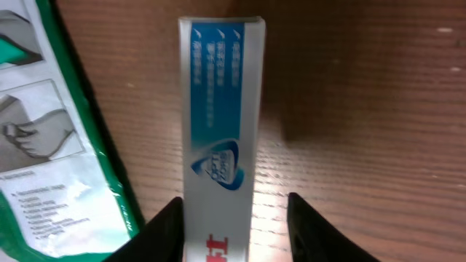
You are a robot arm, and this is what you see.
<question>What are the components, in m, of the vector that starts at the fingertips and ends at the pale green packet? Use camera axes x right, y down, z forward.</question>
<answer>-0.091, 0.015, 0.036</answer>
